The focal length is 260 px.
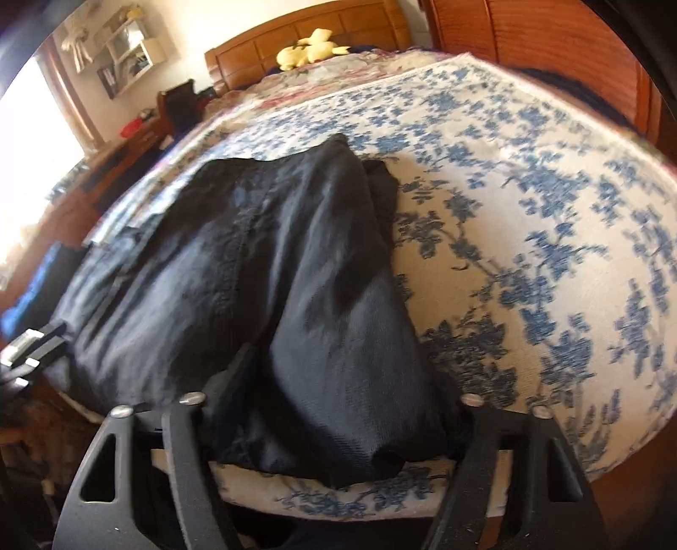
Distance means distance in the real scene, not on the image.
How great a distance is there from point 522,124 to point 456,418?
37.8cm

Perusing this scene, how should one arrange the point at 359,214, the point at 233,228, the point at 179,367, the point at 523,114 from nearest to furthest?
the point at 179,367
the point at 359,214
the point at 233,228
the point at 523,114

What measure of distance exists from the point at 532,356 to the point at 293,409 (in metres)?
0.11

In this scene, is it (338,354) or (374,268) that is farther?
(374,268)

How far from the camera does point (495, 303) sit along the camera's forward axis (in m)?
0.12

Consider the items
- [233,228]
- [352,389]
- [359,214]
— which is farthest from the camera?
[233,228]

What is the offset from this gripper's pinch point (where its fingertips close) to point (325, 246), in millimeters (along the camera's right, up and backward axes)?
(-4, 54, -2)

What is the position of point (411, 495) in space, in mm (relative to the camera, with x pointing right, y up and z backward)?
(36, -95, -82)

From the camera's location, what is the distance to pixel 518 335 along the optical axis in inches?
3.99

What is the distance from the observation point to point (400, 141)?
0.30m

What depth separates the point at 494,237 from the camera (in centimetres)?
14.9

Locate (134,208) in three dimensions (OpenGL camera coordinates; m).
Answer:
(-0.565, 0.205, -0.570)

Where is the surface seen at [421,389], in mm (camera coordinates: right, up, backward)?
(31, -38, -81)

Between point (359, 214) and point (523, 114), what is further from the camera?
point (523, 114)

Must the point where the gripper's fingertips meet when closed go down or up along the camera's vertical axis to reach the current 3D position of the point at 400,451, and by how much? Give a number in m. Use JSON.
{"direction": "down", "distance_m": 0.020}

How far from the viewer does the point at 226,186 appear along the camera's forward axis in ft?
0.86

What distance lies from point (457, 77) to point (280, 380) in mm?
667

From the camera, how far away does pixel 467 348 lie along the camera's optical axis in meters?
0.11

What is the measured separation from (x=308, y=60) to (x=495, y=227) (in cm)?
172.6

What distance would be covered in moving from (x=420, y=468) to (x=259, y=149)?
0.55 meters

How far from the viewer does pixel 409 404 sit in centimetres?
7.8

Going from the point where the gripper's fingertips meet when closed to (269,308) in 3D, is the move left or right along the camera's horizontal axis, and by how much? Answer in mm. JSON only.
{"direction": "left", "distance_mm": 34}

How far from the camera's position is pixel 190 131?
1.14m

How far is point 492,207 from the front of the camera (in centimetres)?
16.8

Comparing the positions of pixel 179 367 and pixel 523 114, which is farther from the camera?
pixel 523 114

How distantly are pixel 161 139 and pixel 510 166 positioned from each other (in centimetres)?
218.0

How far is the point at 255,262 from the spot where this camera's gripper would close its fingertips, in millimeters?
75
